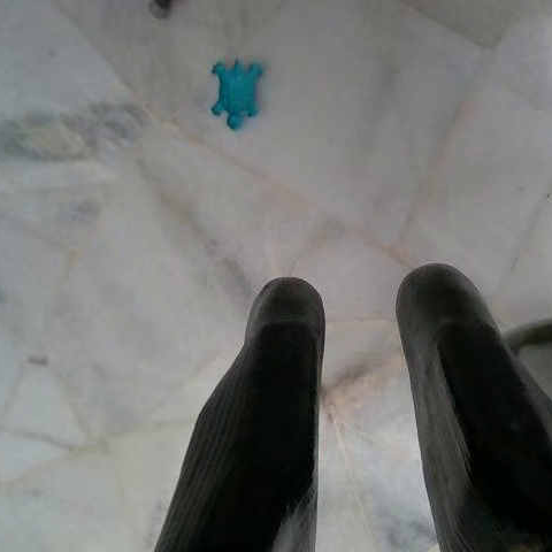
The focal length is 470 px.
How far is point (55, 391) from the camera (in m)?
0.73
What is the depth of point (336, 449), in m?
0.66
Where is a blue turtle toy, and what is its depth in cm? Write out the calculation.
Position in the image: (238, 83)
Edge pixels: (237, 61), (237, 129)
Span in the image = 129 - 61 = 68 px
Real span ≈ 9.0 cm
Distance from the camera = focal length × real span / span in the image = 470 × 9.0 / 68 = 62.2 cm
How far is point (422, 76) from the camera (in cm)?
60.8
